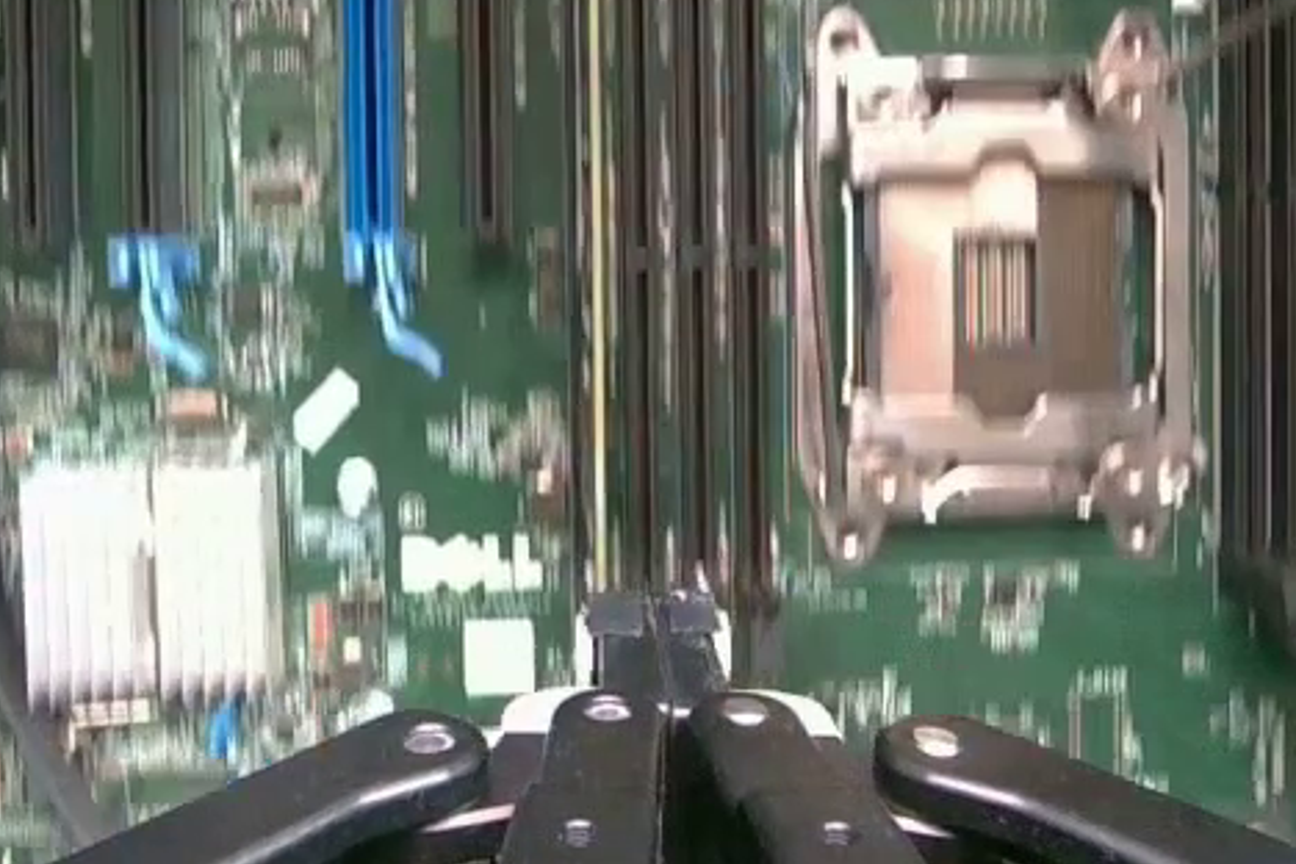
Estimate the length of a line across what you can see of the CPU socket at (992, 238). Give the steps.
True size ≈ 8.5 cm
Endpoints: (989, 59), (998, 518)
Apparent size = √((998 − 989)² + (518 − 59)²) = 459 px
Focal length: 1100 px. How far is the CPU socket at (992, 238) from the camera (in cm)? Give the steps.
Distance = focal length × true size / apparent size = 1100 × 8.5 / 459 = 20.4 cm
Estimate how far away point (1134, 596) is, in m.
0.21
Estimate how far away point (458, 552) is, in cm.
20.4
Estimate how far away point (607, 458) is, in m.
0.20
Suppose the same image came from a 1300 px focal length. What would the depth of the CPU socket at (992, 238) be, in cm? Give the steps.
Distance = focal length × true size / apparent size = 1300 × 8.5 / 459 = 24.1 cm
